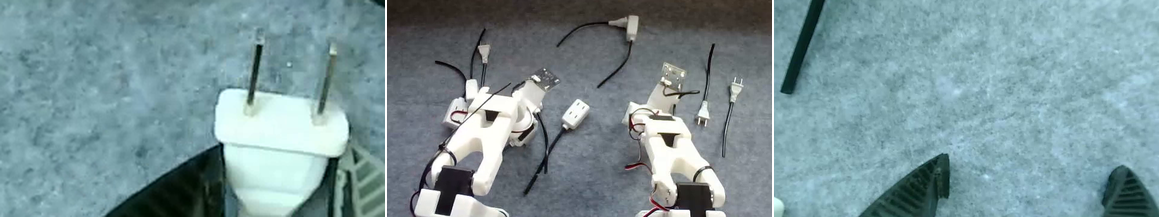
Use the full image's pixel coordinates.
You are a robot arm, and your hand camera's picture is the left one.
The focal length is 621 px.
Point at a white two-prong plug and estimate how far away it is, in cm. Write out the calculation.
Pixel: (282, 133)
Opposite edges: (225, 166), (344, 150)
Size in the image = √((344 − 225)² + (166 − 150)²) = 120 px
Physical size ≈ 2.2 cm
Distance from the camera = focal length × physical size ÷ size in the image = 621 × 2.2 ÷ 120 = 11.4 cm
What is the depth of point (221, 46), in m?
0.116
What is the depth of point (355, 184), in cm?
11.1
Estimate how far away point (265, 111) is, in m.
0.115
